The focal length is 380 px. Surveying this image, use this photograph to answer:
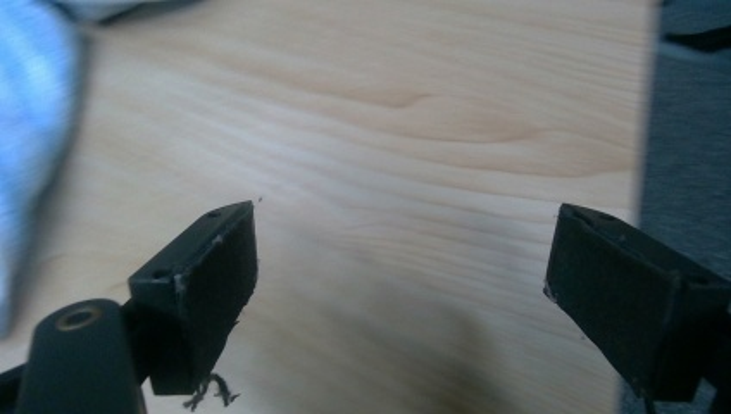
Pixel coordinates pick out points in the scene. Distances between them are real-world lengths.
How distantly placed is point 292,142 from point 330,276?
2.48 inches

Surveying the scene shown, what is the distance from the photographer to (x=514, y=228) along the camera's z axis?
0.472ft

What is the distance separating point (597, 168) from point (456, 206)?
0.207 feet

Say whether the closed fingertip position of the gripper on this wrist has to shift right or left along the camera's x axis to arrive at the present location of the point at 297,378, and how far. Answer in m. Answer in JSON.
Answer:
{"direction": "left", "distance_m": 0.031}

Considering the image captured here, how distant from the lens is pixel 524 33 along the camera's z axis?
19.1 cm

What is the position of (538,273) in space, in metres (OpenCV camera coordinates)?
(0.063, 0.024, 0.136)

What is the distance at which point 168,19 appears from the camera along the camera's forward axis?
0.202 m

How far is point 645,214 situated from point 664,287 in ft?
3.060

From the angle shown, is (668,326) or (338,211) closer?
(668,326)

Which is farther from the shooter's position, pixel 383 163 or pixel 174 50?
pixel 174 50

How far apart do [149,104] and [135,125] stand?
0.50 inches

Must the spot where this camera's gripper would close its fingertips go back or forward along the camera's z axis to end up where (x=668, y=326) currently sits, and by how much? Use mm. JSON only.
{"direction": "back", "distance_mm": 50}

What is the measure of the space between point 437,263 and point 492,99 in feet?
0.278

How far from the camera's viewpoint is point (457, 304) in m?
0.132

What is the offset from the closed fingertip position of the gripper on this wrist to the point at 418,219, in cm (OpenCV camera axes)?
(1.2, -0.1, 3.4)

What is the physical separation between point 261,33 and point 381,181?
109 mm

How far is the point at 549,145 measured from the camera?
16.0 cm

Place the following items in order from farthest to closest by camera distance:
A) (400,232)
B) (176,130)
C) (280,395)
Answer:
(176,130) → (400,232) → (280,395)

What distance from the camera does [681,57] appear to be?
3.273 ft

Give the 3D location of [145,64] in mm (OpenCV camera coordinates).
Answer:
(-110, -71, 187)

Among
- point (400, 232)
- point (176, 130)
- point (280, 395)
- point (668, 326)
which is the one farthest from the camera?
point (176, 130)

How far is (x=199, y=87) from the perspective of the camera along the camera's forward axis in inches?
7.08

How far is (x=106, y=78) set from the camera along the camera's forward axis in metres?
0.184

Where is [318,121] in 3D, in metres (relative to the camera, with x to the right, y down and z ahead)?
(-0.021, -0.038, 0.169)

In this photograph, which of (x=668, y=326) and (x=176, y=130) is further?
(x=176, y=130)

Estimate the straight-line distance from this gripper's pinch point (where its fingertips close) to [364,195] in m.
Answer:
0.042

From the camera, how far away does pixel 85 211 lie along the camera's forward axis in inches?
5.95
